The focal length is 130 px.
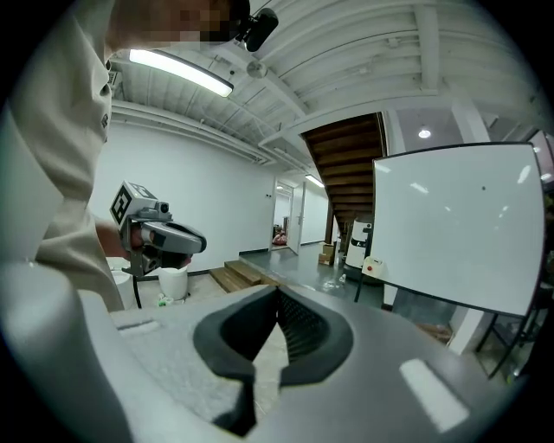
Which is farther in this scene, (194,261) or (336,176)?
(336,176)

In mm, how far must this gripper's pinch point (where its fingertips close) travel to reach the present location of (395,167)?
1096

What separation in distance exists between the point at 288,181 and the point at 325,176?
5.038 ft

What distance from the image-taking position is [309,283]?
5.932 feet

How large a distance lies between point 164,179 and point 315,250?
4.261m

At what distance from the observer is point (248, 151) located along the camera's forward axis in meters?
2.513

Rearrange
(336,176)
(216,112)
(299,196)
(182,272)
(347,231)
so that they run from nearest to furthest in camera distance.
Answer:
(182,272) < (216,112) < (336,176) < (347,231) < (299,196)

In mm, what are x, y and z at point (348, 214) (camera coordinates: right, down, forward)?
(1851, -178, 3165)

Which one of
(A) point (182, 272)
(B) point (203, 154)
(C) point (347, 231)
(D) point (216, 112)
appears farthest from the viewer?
(C) point (347, 231)

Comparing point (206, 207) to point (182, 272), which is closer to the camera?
point (182, 272)

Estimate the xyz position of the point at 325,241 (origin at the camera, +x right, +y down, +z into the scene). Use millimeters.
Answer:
(1325, 574, 3432)

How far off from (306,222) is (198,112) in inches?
176.69

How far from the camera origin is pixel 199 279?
6.660 feet

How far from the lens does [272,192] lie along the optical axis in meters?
3.542

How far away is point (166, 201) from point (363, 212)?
4.097 meters

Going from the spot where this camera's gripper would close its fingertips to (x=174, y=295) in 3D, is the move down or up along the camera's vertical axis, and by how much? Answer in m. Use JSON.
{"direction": "down", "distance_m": 0.926}

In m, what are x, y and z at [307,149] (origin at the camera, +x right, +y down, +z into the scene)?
(0.621, -1.479, 2.457)

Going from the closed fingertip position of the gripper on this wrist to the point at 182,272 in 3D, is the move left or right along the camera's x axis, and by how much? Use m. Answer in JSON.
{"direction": "left", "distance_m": 1.215}

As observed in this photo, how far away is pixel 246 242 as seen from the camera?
2986 mm

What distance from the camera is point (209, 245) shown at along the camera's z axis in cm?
234.8

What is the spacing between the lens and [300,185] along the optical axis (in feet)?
12.004

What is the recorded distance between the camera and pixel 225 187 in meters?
2.538

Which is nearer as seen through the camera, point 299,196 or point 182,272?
point 182,272

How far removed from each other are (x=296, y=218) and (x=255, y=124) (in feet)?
8.470

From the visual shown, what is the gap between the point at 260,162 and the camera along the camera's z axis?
297.8 centimetres

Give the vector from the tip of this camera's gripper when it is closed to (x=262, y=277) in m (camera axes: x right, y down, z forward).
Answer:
(-0.235, 0.868, 1.916)

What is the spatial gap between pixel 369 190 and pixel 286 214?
2913mm
